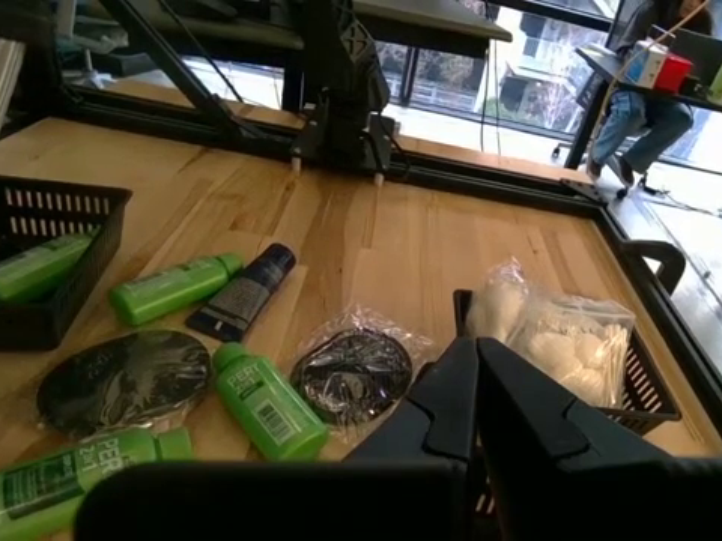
Input: If this photo were flipped top-to-bottom, which side of the green bottle at [160, 293] would the green tube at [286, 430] be on: left or right?
Output: right
Input: Suppose a detector swapped the horizontal pixel positions of the green bottle at [160, 293] and the green tube, with x growing rightward. Would the x-value it gives the green tube be too small or too large?
Output: too small
Input: Should the camera swing left or right to carry the small black basket at [9, 212] away from the centre of the view?
Output: right
Input: If you crop this photo a little at a time from the top edge, which of the green tube or the green bottle at [160, 293] gets cut off first?
Output: the green bottle
